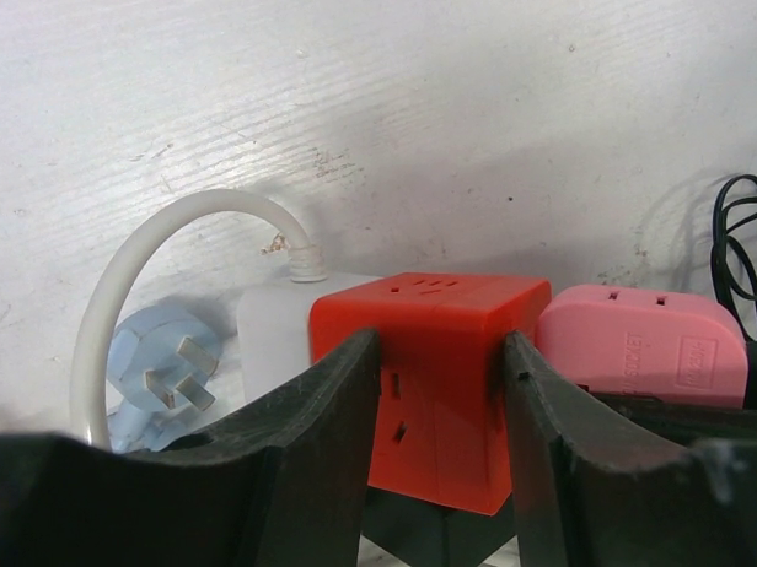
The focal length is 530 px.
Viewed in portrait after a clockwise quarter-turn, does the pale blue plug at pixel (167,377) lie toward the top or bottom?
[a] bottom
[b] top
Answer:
[b] top
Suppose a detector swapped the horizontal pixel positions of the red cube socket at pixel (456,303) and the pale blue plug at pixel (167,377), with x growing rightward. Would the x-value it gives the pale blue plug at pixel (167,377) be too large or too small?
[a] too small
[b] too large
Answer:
[b] too large
